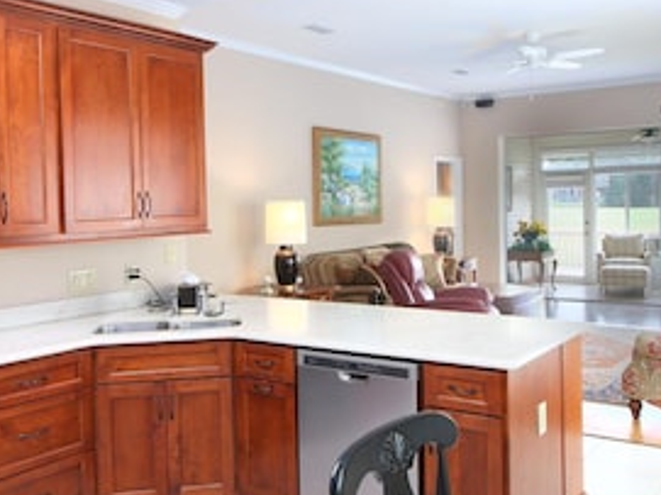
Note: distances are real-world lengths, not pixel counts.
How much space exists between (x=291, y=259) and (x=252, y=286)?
0.49 meters

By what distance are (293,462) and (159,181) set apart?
5.35ft

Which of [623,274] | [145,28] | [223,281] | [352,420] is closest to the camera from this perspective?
[352,420]

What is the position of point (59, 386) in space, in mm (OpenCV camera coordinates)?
(-1159, 592, 3082)

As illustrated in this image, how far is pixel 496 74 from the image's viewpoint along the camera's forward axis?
7109 mm

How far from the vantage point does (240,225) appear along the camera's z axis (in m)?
5.63

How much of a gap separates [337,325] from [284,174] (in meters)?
3.03

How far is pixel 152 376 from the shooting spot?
325 cm

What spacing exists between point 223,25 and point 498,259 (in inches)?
202

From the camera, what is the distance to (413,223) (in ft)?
26.4

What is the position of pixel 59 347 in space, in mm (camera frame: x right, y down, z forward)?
(-1156, 422, 3066)

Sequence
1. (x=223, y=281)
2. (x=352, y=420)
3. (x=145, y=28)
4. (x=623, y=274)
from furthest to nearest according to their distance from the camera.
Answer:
(x=623, y=274), (x=223, y=281), (x=145, y=28), (x=352, y=420)

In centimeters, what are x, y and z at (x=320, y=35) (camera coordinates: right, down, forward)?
(-7, -169, 541)

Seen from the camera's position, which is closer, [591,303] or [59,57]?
[59,57]

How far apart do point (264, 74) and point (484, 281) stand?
4353 mm

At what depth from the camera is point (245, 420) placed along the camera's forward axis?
331cm

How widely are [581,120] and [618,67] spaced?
1329 millimetres

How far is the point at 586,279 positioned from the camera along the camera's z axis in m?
9.15

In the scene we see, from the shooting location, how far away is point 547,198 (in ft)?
29.6

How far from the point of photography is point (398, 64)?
6674 millimetres

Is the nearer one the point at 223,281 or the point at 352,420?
the point at 352,420

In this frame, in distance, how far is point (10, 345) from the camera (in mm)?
3069

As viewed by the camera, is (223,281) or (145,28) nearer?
(145,28)
